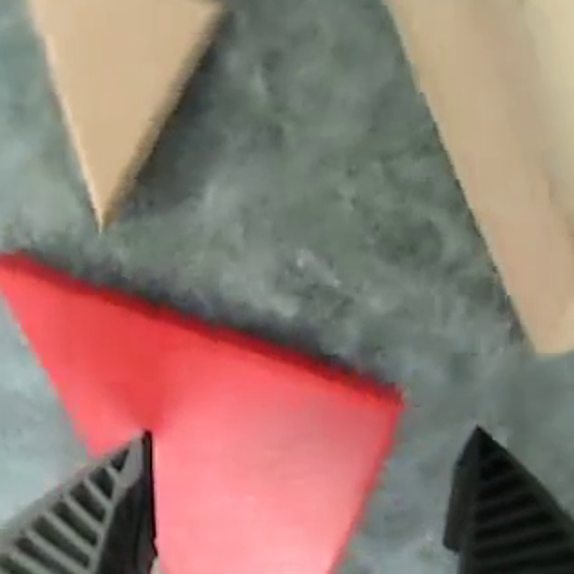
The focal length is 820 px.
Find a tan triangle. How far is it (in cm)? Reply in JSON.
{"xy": [111, 37], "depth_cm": 11.3}
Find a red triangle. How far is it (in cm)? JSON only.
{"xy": [230, 464], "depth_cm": 13.9}
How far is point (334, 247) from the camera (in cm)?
13.2
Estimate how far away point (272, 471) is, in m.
0.139
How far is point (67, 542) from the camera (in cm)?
9.9
